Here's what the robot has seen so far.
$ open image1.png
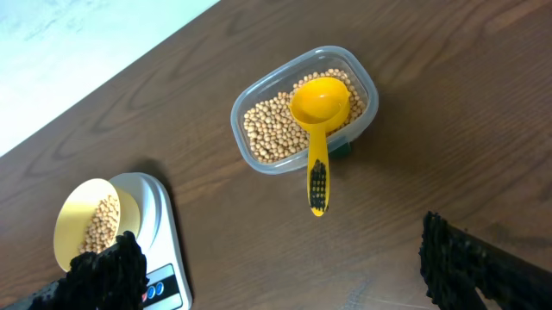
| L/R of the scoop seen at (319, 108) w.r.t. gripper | Right |
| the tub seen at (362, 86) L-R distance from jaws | Right 9.3 centimeters |
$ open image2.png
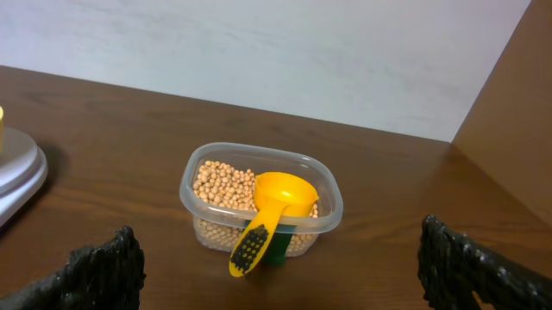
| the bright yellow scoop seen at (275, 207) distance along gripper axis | 13.7 centimeters |
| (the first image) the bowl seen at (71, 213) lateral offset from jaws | Left 28.4 centimeters |
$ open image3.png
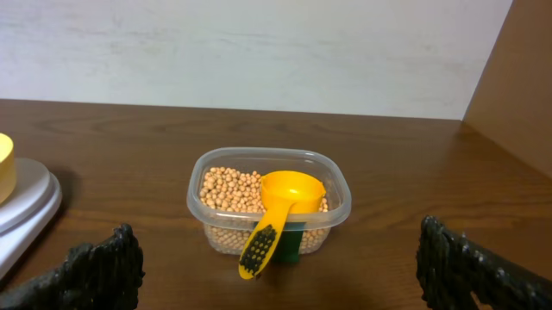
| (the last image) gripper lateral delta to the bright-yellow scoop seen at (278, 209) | Right 0.3 centimeters |
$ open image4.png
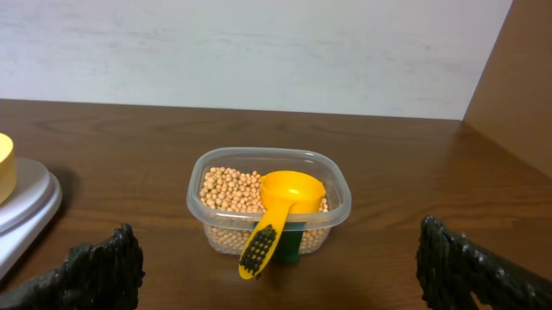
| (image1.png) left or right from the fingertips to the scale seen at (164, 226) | Left |
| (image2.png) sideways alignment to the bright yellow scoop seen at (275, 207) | Right 0.1 centimeters |
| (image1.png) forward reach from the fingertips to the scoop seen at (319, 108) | 24.3 centimeters |
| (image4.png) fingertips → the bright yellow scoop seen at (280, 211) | 15.0 centimeters |
